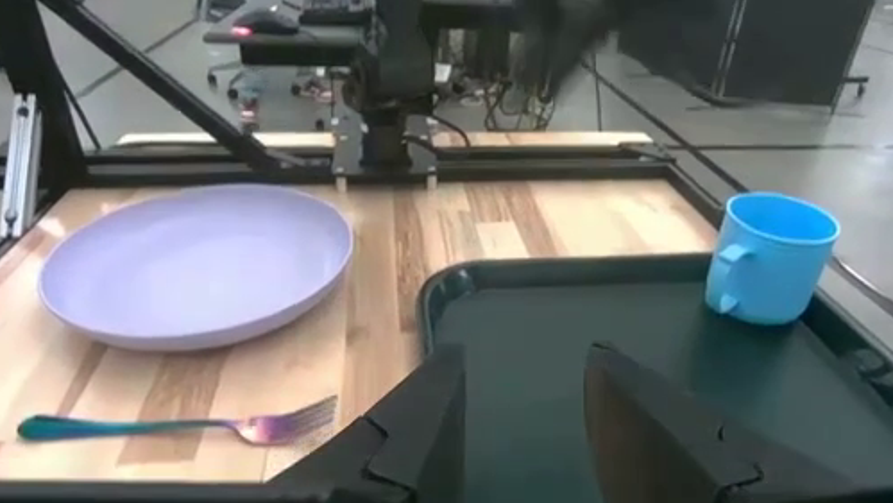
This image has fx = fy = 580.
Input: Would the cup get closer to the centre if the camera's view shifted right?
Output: yes
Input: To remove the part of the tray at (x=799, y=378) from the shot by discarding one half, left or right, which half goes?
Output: right
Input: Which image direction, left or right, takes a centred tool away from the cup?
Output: left
